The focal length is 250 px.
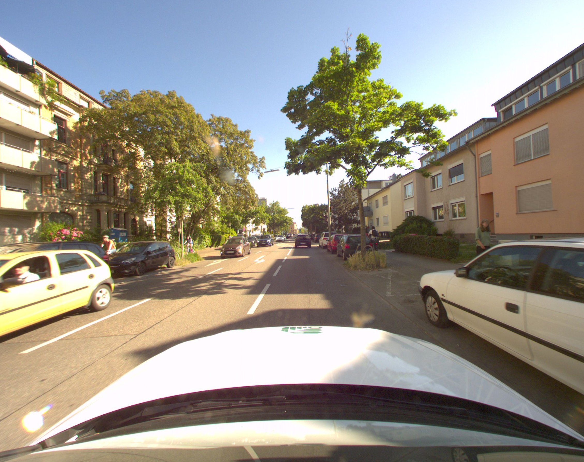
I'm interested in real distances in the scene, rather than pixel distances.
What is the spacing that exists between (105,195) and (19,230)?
6.86m

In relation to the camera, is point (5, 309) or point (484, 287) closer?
point (484, 287)

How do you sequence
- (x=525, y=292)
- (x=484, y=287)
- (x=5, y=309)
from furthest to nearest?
(x=5, y=309)
(x=484, y=287)
(x=525, y=292)

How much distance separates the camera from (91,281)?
5.42 m

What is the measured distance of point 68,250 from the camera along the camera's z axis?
5389 mm

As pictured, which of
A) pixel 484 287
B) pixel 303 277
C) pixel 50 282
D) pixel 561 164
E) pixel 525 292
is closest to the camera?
pixel 525 292

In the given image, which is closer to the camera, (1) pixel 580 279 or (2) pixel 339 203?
(1) pixel 580 279

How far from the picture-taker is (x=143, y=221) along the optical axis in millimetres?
31637

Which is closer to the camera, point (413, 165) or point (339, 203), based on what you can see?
point (413, 165)

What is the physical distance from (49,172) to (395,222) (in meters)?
37.4

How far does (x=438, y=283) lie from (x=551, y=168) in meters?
15.4

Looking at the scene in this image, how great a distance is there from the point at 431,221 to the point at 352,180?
60.5ft

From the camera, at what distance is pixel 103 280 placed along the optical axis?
19.0 ft

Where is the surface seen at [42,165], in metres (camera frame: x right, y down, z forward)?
(-17.40, -4.52, 18.03)

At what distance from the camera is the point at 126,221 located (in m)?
26.8

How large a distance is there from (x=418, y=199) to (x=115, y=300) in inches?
1087

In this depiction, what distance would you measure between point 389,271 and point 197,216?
833 inches

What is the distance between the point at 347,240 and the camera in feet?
43.9

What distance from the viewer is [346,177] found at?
34.0 feet

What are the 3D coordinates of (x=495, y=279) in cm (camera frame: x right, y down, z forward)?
(226, 53, 272)

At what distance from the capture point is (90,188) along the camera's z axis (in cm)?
2367

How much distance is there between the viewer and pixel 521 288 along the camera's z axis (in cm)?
241

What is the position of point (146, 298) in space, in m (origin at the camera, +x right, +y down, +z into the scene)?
(-3.80, 1.75, 6.71)
